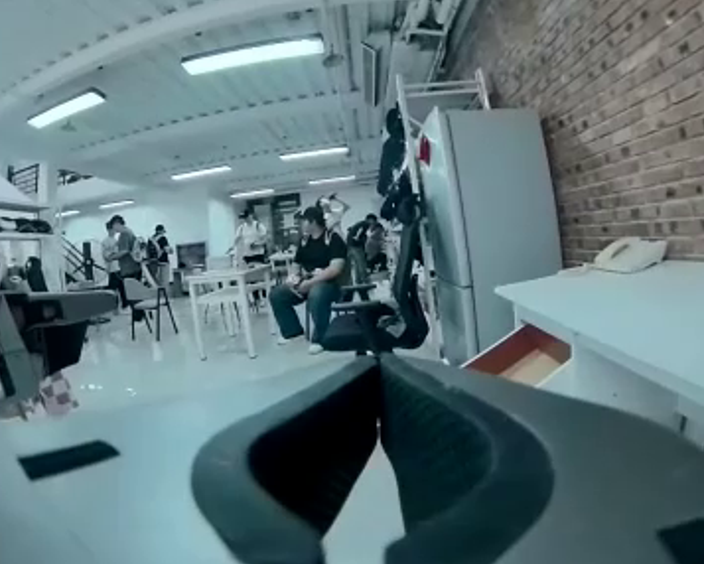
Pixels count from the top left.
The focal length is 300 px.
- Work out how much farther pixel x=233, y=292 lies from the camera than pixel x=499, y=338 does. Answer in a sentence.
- Pixel x=233, y=292 is 131 centimetres farther back.
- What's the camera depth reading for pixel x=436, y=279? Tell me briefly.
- Roughly 171 centimetres from the viewpoint.
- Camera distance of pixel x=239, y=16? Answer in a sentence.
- I'd estimate 154 centimetres.
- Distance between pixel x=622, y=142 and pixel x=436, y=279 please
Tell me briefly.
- Roughly 117 centimetres in a straight line.
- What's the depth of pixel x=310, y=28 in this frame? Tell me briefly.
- Approximately 199 centimetres.
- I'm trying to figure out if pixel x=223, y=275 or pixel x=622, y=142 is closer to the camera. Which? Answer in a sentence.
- That would be pixel x=622, y=142.
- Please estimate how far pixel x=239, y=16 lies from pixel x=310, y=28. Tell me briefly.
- Somewhere around 73 centimetres.
